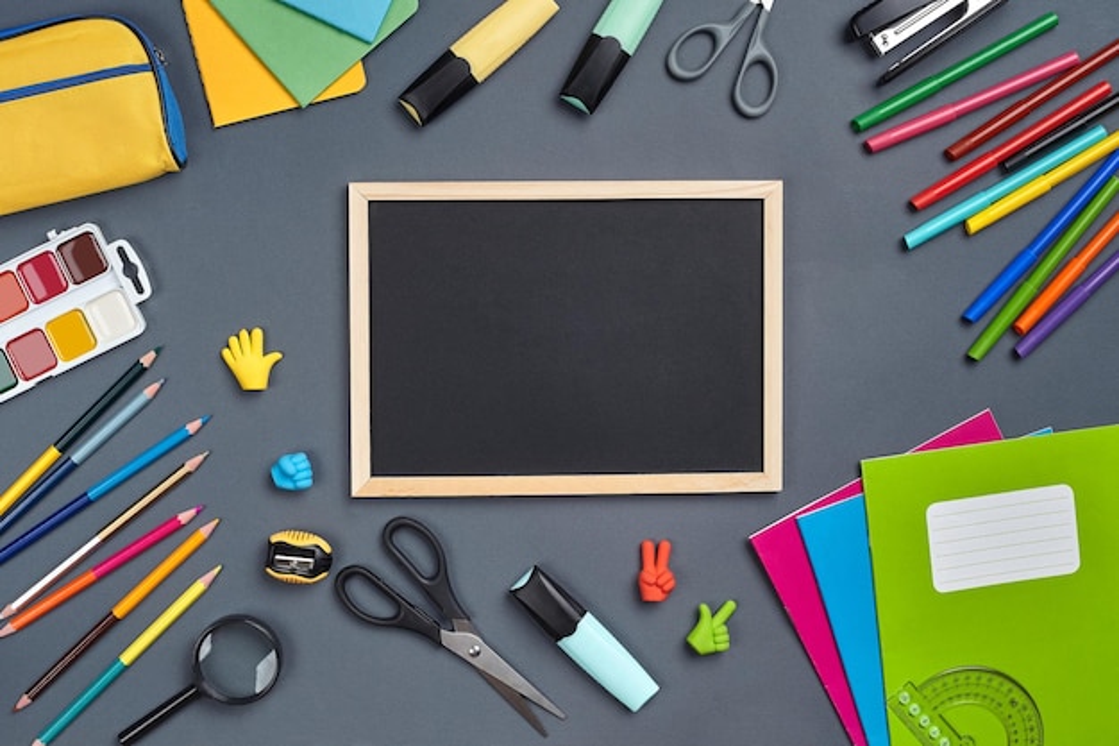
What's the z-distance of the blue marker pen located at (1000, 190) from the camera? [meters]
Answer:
1.133 m
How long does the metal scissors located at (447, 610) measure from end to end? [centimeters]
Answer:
16.5 cm
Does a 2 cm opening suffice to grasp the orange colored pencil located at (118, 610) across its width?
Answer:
yes
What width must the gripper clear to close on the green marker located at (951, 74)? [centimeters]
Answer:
1.0 cm
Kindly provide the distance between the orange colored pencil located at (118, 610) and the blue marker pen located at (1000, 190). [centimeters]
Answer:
61.7 cm
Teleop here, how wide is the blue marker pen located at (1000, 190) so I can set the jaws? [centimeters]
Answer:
0.9 cm
